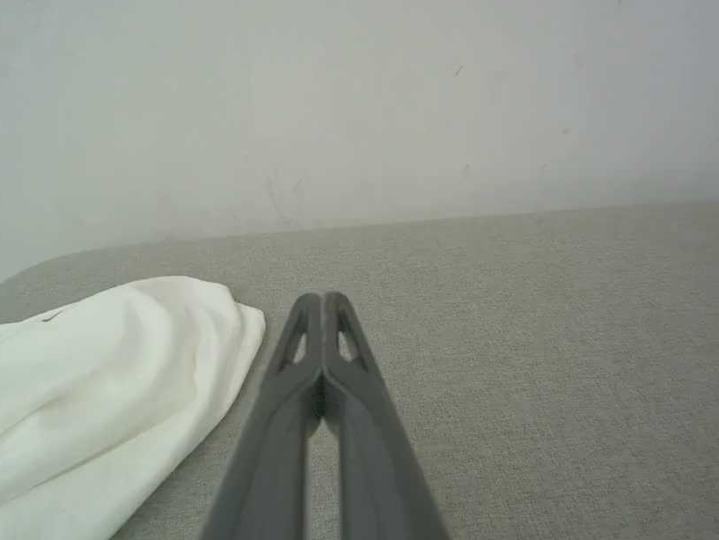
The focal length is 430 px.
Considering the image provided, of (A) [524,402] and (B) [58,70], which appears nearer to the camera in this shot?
(A) [524,402]

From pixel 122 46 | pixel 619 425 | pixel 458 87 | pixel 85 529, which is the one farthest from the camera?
pixel 458 87

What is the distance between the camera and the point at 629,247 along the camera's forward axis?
1.308 ft

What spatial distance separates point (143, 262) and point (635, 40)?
0.611m

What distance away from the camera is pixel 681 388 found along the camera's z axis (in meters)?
0.264

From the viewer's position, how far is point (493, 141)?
1.861 feet

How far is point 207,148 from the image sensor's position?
530 millimetres

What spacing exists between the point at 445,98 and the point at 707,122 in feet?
1.215

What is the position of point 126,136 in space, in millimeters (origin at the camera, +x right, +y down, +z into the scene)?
(-286, -163, 509)

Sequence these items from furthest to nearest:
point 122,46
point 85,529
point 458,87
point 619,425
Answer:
point 458,87 > point 122,46 > point 619,425 > point 85,529

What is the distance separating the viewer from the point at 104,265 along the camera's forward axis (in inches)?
16.64

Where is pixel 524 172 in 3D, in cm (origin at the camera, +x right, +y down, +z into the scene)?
(22.6, -13.4, 60.1)

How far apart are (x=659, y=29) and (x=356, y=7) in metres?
0.362

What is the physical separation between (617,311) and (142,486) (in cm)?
31.9

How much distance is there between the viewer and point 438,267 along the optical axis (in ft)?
1.232

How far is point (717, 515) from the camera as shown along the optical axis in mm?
210

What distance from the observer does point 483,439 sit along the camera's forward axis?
0.241 metres

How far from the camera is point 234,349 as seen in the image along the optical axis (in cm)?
28.4

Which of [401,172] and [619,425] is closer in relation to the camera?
[619,425]

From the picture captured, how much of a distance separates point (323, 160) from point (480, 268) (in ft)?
0.903

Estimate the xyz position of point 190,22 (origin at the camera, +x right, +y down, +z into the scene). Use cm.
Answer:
(-18.3, -26.7, 44.3)

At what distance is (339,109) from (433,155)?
139 mm

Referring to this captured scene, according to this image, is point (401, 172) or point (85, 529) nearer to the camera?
point (85, 529)
